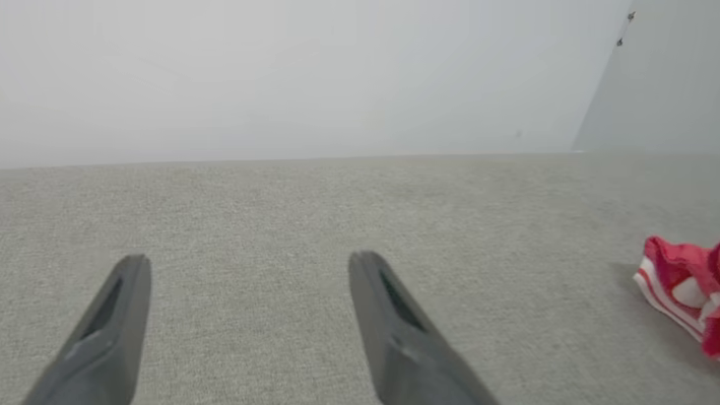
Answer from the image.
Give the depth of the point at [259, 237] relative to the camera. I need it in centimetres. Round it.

34 centimetres.

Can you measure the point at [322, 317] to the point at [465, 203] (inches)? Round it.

Around 7 inches, point to point.

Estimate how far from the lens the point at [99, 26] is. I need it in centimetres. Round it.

Its depth is about 52 centimetres.

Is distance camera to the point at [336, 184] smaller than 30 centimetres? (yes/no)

No.

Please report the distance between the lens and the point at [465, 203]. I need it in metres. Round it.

Roughly 0.43 metres.

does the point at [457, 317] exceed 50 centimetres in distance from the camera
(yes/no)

No.

